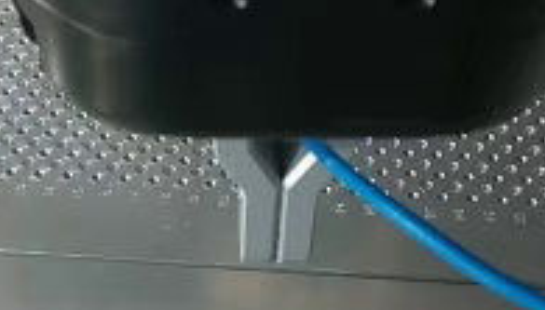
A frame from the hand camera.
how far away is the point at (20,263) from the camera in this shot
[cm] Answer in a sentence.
The camera sees the point at (20,263) at a depth of 52.7 cm.

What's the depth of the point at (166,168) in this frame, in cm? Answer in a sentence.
The depth of the point at (166,168) is 59.3 cm.

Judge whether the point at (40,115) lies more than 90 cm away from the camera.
no

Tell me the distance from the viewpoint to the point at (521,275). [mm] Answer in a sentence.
Along the camera's viewing axis, the point at (521,275) is 551 mm out.

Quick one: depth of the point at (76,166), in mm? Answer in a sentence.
Looking through the camera, the point at (76,166) is about 588 mm away.

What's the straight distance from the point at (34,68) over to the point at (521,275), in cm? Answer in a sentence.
The vector from the point at (34,68) to the point at (521,275) has a length of 38.6 cm.

